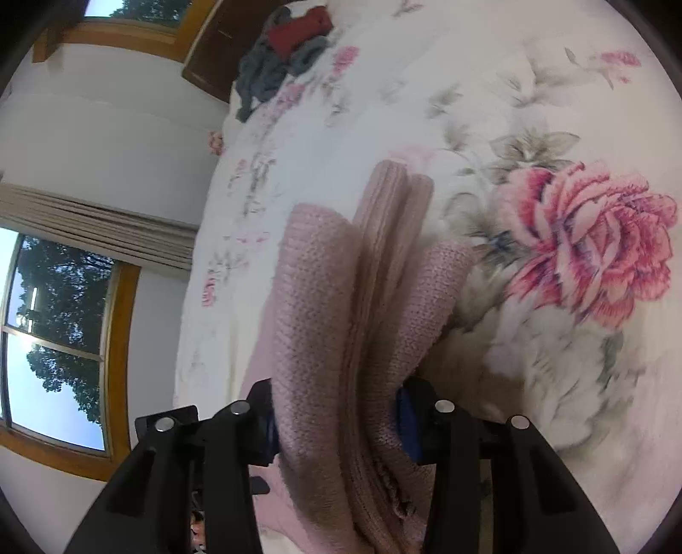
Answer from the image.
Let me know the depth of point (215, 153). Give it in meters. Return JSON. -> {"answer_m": 1.548}
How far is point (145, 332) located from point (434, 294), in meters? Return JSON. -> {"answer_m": 1.679}
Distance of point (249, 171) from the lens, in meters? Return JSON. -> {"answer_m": 0.677}
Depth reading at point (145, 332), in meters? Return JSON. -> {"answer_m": 1.233}
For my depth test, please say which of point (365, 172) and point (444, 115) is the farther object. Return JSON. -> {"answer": "point (365, 172)"}
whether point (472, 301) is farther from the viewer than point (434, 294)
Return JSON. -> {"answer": true}
